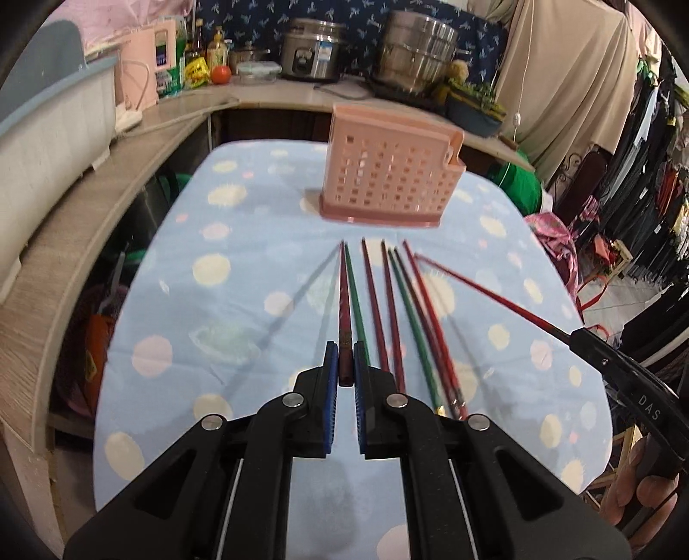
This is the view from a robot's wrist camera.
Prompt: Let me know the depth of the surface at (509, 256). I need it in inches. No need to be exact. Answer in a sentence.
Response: The surface at (509, 256) sits 15 inches from the camera.

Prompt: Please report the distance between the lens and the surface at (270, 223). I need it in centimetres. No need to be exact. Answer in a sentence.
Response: The surface at (270, 223) has a depth from the camera of 33 centimetres.

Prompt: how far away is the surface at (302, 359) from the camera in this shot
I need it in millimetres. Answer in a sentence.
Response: The surface at (302, 359) has a depth from the camera of 230 millimetres.

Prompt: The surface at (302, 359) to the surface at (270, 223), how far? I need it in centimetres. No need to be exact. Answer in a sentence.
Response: The surface at (302, 359) and the surface at (270, 223) sit about 18 centimetres from each other.

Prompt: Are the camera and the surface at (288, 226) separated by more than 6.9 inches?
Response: yes

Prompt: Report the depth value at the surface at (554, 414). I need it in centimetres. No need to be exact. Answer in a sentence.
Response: The z-distance from the camera to the surface at (554, 414) is 22 centimetres.

